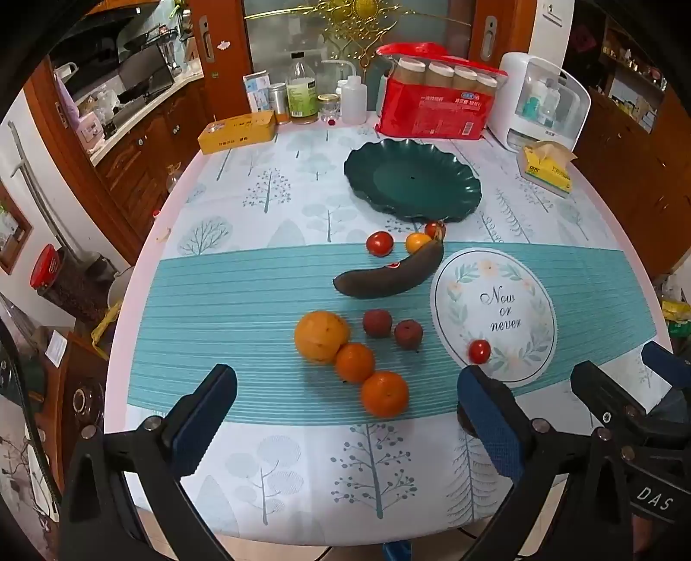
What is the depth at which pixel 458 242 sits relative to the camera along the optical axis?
359 millimetres

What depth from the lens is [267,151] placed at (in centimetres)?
49.2

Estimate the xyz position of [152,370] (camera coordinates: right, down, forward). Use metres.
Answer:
(-0.242, 0.098, 0.261)

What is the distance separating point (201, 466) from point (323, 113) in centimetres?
73.1

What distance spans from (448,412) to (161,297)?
1.294ft

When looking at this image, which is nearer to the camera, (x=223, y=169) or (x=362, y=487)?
(x=362, y=487)

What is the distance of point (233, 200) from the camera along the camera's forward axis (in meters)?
0.410

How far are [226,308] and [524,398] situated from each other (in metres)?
0.379

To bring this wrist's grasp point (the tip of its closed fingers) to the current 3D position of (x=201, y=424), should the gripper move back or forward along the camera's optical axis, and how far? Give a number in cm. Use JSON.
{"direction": "back", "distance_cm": 5.6}

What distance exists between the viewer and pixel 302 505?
0.196 metres

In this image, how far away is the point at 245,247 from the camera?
13.98 inches

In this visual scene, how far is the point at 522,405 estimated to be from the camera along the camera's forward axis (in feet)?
0.781

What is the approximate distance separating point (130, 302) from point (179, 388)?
17.7 cm

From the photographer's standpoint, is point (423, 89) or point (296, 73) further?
point (296, 73)

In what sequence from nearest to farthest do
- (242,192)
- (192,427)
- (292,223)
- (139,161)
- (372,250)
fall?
(192,427)
(372,250)
(292,223)
(242,192)
(139,161)

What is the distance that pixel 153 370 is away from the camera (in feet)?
0.857

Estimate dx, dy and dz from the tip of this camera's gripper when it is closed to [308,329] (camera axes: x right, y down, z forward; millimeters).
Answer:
(-33, -1, 113)

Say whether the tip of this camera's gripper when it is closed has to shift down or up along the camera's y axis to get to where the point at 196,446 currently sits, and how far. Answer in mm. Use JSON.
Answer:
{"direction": "down", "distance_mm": 18}

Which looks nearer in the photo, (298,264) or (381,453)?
(381,453)

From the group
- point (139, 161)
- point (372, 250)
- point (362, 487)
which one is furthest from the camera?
point (139, 161)

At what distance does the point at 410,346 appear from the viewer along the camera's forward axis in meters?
0.266

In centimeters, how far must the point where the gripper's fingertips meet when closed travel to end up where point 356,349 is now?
11.9

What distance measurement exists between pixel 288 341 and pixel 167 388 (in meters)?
0.165

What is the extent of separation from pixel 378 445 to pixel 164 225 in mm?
477

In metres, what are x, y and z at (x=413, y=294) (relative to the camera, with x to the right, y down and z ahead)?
(0.084, 0.003, 0.314)

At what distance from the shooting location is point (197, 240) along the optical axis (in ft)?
1.201

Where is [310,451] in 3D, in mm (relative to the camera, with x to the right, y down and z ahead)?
(-33, 155, 226)
